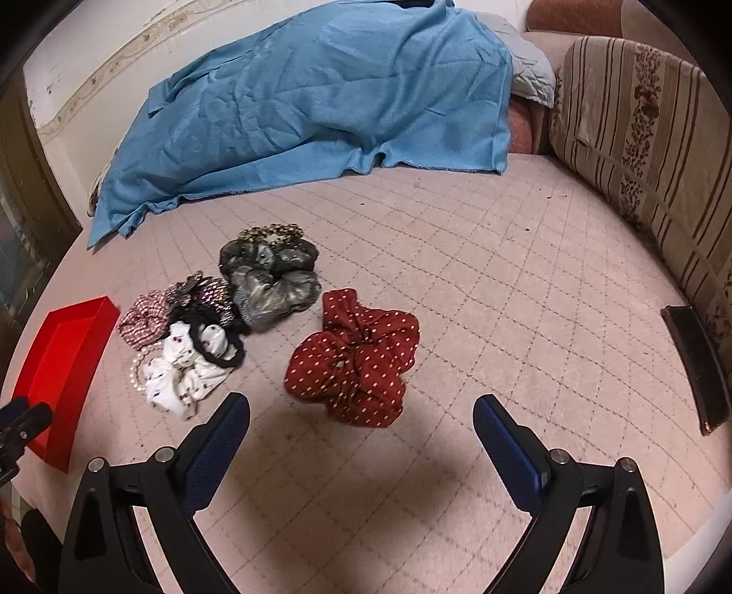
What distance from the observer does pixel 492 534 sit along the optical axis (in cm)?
11.6

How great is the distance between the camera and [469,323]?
0.217 m

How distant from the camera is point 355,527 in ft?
0.437

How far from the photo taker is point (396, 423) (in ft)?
0.576

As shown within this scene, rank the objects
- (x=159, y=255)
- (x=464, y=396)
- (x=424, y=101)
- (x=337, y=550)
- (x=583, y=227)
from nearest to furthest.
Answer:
(x=337, y=550), (x=464, y=396), (x=583, y=227), (x=159, y=255), (x=424, y=101)

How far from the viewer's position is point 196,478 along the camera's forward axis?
6.1 cm

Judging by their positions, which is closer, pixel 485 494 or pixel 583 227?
pixel 485 494

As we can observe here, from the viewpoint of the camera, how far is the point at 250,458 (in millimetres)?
166

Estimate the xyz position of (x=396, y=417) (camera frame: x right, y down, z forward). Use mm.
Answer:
(22, 63, 165)

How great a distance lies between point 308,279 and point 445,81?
44.4 cm

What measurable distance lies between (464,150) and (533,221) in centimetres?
20.7

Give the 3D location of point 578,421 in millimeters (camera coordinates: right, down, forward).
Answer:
(157, 76, 146)

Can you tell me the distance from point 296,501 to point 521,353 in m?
0.193

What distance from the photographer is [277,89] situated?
0.352 meters

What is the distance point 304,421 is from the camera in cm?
18.3

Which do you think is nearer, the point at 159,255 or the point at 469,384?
the point at 469,384

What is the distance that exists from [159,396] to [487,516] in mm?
237

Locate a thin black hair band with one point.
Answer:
[219, 352]
